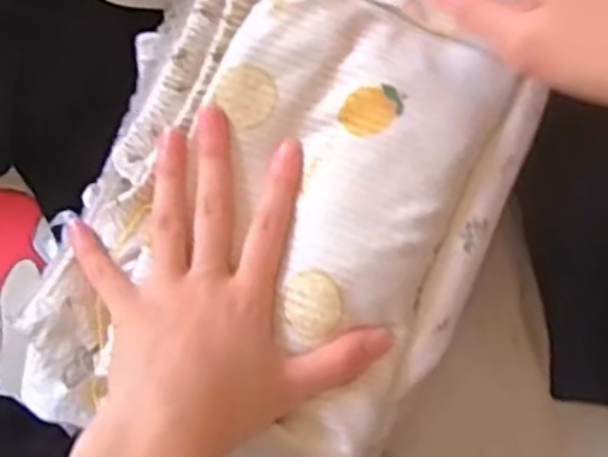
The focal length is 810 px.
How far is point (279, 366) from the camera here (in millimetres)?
368

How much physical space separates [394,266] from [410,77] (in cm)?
9.3

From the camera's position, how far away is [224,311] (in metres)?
0.370

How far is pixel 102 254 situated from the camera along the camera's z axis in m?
0.402

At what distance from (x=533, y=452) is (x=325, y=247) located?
0.213m

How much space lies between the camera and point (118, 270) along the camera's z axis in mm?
398

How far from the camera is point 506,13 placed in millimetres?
334

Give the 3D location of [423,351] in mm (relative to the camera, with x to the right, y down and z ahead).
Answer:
(59, 60, 401)

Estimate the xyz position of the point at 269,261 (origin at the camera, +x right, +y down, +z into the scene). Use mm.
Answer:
(-16, 16, 390)

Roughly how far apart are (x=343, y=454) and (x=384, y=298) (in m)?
0.074

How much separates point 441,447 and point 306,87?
0.780ft

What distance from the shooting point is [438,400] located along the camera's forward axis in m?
0.492

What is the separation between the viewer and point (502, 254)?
0.498 meters

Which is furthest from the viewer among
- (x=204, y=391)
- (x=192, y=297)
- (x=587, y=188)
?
(x=587, y=188)

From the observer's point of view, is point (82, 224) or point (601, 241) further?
point (601, 241)

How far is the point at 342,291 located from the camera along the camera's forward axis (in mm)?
385

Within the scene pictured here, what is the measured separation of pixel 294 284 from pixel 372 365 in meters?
0.054

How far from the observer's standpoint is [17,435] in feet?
1.464

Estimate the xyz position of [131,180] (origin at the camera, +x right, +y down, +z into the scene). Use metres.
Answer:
(-0.087, -0.024, 0.406)

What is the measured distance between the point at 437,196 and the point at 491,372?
0.154 metres

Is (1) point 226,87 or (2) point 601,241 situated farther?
(2) point 601,241

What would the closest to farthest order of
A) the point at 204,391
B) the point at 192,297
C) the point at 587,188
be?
the point at 204,391 < the point at 192,297 < the point at 587,188
